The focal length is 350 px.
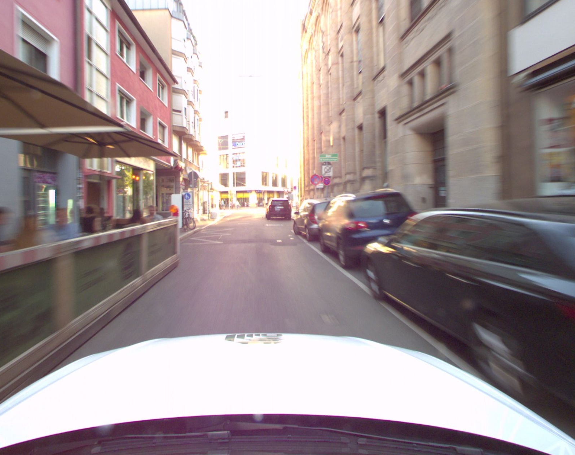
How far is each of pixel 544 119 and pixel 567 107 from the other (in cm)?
46

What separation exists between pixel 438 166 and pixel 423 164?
0.46m

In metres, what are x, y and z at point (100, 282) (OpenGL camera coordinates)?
(-2.45, -0.70, -4.40)

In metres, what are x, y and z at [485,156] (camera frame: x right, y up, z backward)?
(4.46, 1.63, -8.51)

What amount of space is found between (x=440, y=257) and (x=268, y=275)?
4042mm

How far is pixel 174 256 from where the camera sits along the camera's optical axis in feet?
26.8

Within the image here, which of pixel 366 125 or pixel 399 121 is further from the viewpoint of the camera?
pixel 366 125

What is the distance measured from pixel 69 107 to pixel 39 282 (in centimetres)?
265

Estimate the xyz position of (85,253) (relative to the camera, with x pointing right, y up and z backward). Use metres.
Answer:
(-2.41, -0.30, -3.94)

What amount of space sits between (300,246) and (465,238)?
8579 mm

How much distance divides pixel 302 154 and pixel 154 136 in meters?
20.5

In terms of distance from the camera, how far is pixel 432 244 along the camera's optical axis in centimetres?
403

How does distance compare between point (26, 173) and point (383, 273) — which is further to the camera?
point (26, 173)

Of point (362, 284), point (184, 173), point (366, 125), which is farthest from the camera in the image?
point (184, 173)

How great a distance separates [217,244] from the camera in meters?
12.7

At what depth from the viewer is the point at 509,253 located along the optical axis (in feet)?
9.87

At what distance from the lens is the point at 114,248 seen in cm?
475

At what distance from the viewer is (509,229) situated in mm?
3072

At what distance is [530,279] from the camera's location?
8.74 feet

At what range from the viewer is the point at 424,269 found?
398cm

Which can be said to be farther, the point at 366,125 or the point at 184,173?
the point at 184,173

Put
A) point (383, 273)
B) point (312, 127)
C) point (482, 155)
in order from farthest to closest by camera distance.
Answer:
1. point (312, 127)
2. point (482, 155)
3. point (383, 273)

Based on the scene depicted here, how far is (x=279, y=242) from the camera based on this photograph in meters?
13.1
